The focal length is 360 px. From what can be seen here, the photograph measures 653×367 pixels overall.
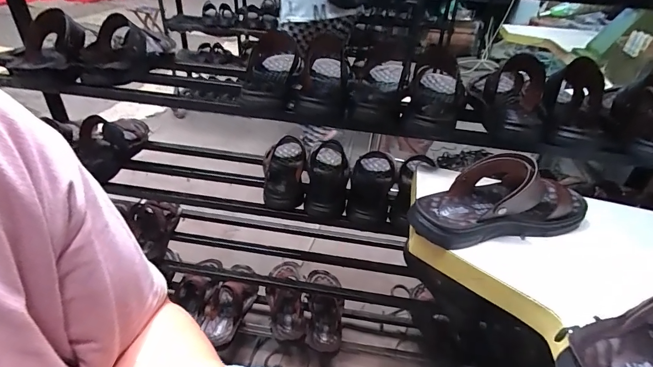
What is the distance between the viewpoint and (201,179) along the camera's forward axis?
87.3 cm

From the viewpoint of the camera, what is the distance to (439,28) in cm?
251.5

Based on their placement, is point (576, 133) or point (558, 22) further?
point (558, 22)

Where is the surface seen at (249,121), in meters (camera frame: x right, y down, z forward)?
(-0.534, -0.430, 2.489)

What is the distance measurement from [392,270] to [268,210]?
39.7 centimetres

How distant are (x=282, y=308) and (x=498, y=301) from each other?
0.722 meters

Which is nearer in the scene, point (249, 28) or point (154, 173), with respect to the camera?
point (154, 173)

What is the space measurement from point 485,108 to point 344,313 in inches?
28.08

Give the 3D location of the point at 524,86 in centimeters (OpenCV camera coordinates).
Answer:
(39.8, -19.5, 72.4)

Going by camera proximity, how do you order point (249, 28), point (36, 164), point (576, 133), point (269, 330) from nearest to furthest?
point (36, 164) < point (576, 133) < point (269, 330) < point (249, 28)

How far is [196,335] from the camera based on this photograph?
1.111ft

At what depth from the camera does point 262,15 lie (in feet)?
6.895

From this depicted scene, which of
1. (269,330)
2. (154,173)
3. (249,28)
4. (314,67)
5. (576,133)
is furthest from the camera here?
(249,28)

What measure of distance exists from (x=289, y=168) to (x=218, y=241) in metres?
0.322

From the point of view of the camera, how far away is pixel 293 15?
4.873ft

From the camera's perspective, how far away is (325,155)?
93.9cm

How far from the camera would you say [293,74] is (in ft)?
2.428

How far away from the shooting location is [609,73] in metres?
1.196

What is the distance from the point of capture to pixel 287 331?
1.004 m

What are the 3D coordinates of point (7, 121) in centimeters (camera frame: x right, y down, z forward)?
(-18.0, -3.5, 20.3)

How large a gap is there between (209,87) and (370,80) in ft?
1.103

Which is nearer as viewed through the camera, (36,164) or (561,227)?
(36,164)

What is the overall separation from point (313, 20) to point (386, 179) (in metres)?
0.923
